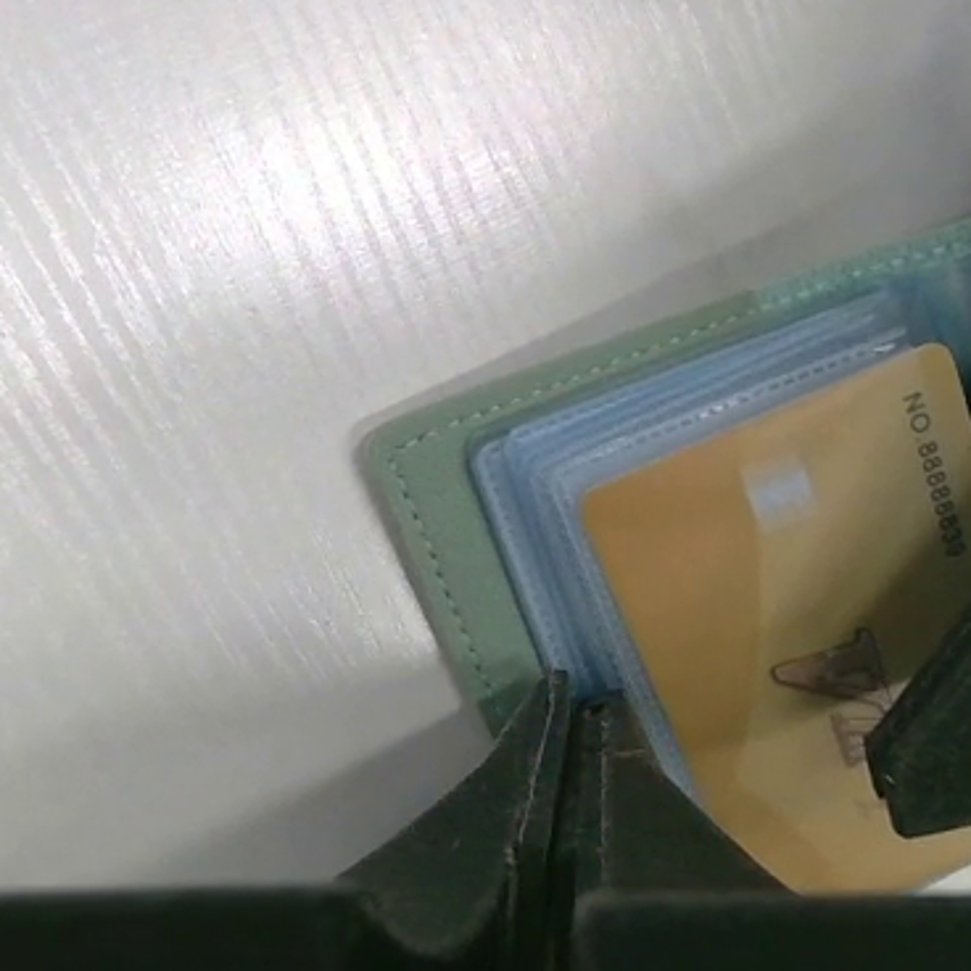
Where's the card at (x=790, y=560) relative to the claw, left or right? right
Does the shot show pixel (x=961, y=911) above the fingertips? no
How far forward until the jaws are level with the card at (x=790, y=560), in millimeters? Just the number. 10
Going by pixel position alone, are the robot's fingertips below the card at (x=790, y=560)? yes
